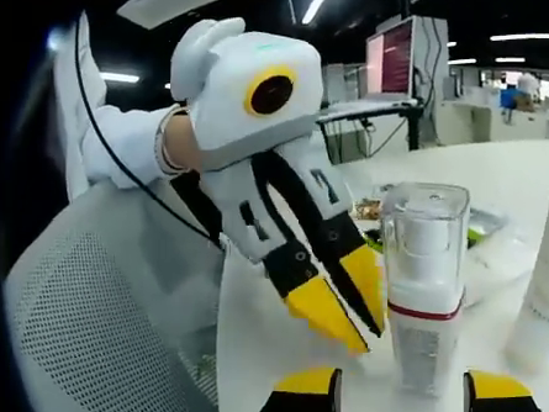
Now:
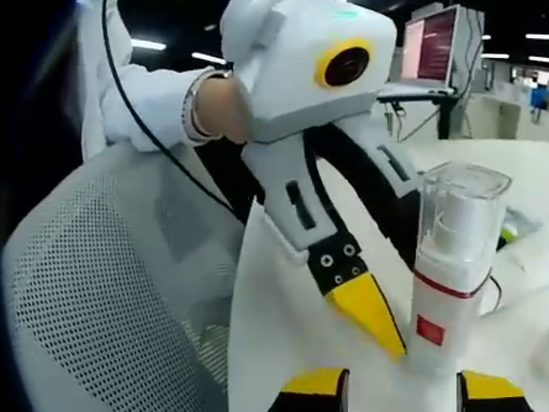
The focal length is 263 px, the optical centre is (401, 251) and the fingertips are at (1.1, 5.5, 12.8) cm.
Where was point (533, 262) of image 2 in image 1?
[500, 257]
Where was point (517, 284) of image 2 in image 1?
[485, 280]
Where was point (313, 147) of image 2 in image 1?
[260, 171]
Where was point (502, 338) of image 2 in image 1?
[475, 334]
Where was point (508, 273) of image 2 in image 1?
[475, 272]
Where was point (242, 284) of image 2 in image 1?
[224, 307]
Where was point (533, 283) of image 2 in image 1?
[502, 277]
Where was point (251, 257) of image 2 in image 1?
[229, 281]
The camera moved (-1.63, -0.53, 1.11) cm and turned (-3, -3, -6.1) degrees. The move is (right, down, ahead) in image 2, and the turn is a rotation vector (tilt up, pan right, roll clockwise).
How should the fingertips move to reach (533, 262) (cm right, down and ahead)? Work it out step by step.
In image 1: (500, 257)
Lens distortion: too large to triangulate
Estimated depth: about 20.2 cm
Right of the camera: about 11.1 cm
Down from the camera: about 0.9 cm
Offset = (right, down, depth) - fingertips = (11.1, 0.9, 20.2) - (1.1, 5.5, 12.8) = (10.0, -4.6, 7.4) cm
Is that point where the fingertips would close? no
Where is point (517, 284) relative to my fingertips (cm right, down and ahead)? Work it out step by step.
In image 1: (485, 280)
Lens distortion: too large to triangulate
Estimated depth: about 18.0 cm
Right of the camera: about 8.6 cm
Down from the camera: about 2.4 cm
Offset = (right, down, depth) - fingertips = (8.6, 2.4, 18.0) - (1.1, 5.5, 12.8) = (7.5, -3.1, 5.2) cm
Is that point where the fingertips would close? no
